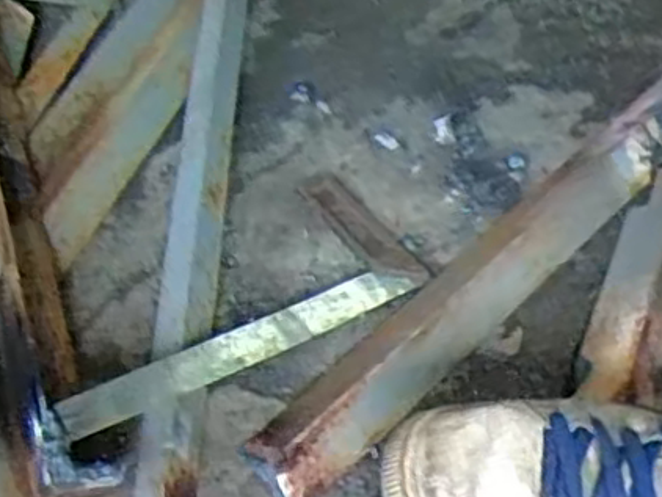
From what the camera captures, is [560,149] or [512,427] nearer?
[512,427]

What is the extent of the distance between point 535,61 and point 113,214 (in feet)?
1.161

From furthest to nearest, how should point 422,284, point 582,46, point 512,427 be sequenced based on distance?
1. point 582,46
2. point 422,284
3. point 512,427

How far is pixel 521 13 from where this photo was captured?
80.5cm

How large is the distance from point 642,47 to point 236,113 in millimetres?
329

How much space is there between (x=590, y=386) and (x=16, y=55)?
48.3 cm

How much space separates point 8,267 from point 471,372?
0.283 m

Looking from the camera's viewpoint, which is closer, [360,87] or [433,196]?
[433,196]

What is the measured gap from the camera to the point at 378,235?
64.9 cm

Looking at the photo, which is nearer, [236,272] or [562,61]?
[236,272]

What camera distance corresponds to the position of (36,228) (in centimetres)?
61.6

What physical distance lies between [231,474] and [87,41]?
1.321 feet

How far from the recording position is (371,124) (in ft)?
2.364

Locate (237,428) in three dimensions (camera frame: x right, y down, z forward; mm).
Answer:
(-55, 107, 568)

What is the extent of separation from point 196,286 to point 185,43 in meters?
0.261

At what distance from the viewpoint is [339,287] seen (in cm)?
60.0

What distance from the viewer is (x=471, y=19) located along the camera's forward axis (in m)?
0.796

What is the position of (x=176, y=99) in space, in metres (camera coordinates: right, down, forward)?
(-0.121, -0.116, 0.737)

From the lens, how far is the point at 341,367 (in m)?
0.576

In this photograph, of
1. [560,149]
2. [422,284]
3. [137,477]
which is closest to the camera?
[137,477]

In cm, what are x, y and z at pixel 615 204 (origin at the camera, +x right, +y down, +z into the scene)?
(19.6, -3.0, 66.9)

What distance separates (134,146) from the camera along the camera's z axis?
0.691m

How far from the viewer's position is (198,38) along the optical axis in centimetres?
75.0
